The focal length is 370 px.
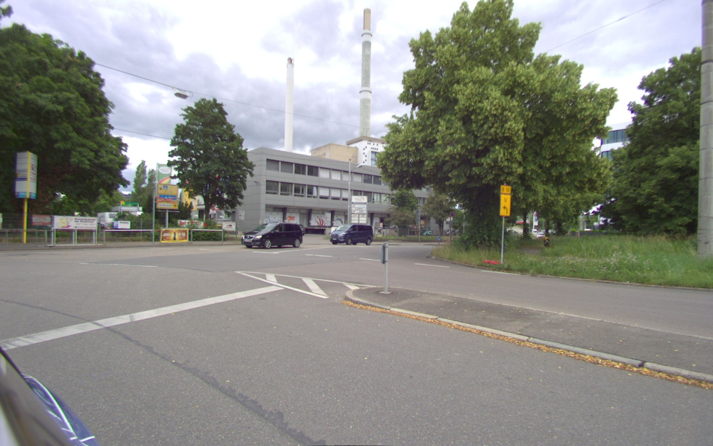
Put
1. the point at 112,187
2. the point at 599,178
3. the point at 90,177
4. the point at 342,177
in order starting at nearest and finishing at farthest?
1. the point at 599,178
2. the point at 112,187
3. the point at 90,177
4. the point at 342,177

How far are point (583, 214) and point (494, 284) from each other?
4200 centimetres

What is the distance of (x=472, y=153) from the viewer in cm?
1710

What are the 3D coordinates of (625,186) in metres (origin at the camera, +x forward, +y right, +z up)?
(30.26, 22.46, 2.80)

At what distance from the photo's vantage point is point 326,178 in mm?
62728

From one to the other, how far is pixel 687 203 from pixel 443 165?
20.7m

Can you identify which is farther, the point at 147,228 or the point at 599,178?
the point at 147,228

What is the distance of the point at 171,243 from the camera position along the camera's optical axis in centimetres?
2391

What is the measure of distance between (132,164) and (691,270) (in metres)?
29.6

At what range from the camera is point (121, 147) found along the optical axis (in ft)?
87.7

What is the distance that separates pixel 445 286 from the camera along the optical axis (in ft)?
31.9

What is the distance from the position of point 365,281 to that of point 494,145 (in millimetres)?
9896

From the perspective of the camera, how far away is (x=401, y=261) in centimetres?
1780

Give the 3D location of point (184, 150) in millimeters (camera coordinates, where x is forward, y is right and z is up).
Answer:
(28630, -12899, 5343)

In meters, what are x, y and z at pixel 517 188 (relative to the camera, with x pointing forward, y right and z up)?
(17.01, 7.65, 1.49)

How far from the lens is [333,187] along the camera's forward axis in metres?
63.3

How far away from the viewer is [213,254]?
18.3 m

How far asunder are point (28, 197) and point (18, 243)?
2.69 m

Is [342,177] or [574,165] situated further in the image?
[342,177]

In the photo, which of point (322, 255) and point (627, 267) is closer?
point (627, 267)

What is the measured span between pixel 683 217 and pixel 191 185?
1545 inches

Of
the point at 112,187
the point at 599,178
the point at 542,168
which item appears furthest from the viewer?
the point at 112,187

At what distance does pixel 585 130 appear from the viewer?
1562cm
